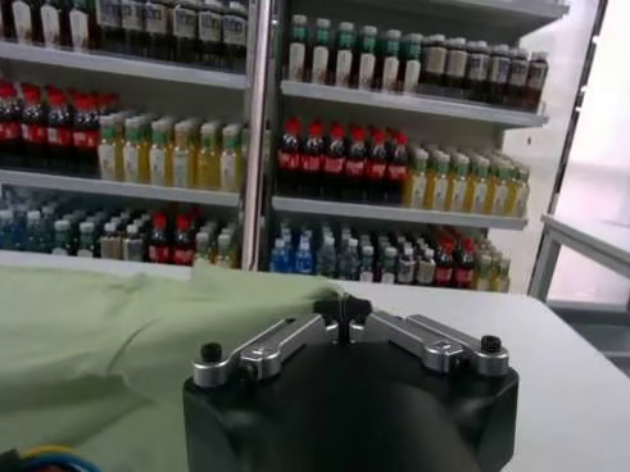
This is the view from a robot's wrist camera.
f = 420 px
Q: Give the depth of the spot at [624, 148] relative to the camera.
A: ~73.2 in
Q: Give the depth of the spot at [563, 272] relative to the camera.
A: ~79.9 in
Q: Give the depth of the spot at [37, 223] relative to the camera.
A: ~54.0 in
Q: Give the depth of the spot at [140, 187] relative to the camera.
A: ~52.2 in
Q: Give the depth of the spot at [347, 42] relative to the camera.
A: ~51.0 in
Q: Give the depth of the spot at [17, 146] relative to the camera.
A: ~52.1 in
